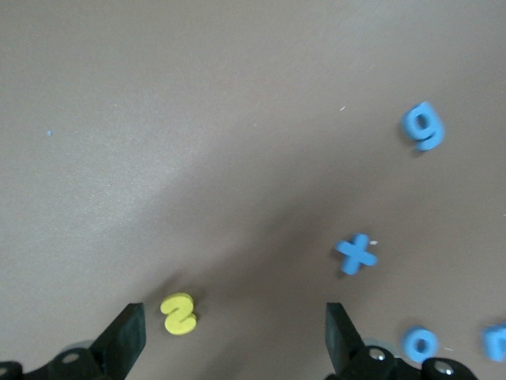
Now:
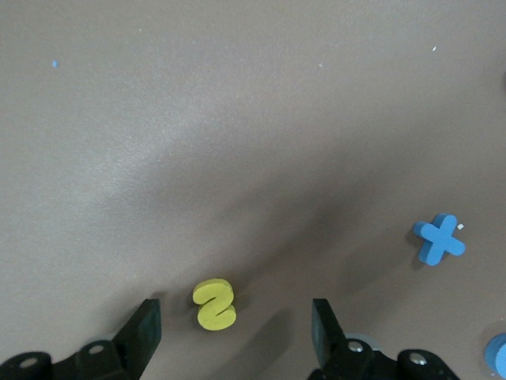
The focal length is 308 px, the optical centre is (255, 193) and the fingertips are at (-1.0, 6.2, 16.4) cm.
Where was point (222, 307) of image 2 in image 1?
[184, 315]
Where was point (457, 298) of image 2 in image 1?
[374, 299]
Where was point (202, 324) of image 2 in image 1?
[169, 329]
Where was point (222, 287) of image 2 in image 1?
[184, 300]
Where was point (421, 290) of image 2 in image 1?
[345, 295]
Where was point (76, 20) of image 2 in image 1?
[66, 100]
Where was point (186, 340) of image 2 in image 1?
[156, 343]
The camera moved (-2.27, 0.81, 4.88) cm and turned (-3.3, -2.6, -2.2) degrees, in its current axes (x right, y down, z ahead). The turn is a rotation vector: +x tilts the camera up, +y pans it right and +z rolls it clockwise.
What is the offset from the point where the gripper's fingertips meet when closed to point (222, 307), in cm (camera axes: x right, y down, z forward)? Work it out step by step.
Same point in image 1: (184, 315)
Lens distortion: small
With the camera's turn undone = (184, 315) rotated by (3.3, 2.6, 2.2) degrees = (196, 291)
Disparity in x = 196 - 222 = -26 px
Pixels from centre = 196 - 255 = -59 px
Depth = (focal length * move right - pixels from centre * move ahead) / disparity = (308 * (-2.27) - (-59) * 4.88) / (-26) = (-699.16 - (-287.92)) / (-26) = -411.24 / (-26) = 15.8 cm
Right of the camera = (x - centre x) * depth / focal length = (222 - 255) * 15.8 / 308 = -1.7 cm
Down from the camera = (y - centre y) * depth / focal length = (307 - 193) * 15.8 / 308 = 5.8 cm
From the fingertips = (right, down, depth) - fingertips = (-1.7, 5.8, 15.8) - (-1.0, 6.2, 16.4) = (-0.7, -0.4, -0.6) cm
Between the fingers? yes
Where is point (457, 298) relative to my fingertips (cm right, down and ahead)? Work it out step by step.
Same point in image 1: (374, 299)
Lens distortion: small
With the camera's turn undone = (374, 299) rotated by (3.3, 2.6, 2.2) degrees = (384, 286)
Disparity in x = 384 - 457 = -73 px
Pixels from centre = 384 - 255 = 129 px
Depth = (focal length * move right - pixels from centre * move ahead) / disparity = (308 * (-2.27) - 129 * 4.88) / (-73) = (-699.16 - 629.52) / (-73) = -1328.68 / (-73) = 18.2 cm
Right of the camera: about 12.1 cm
Down from the camera: about 6.3 cm
From the fingertips = (right, down, depth) - fingertips = (12.1, 6.3, 18.2) - (-1.0, 6.2, 16.4) = (13.1, 0.1, 1.8) cm
Between the fingers? no
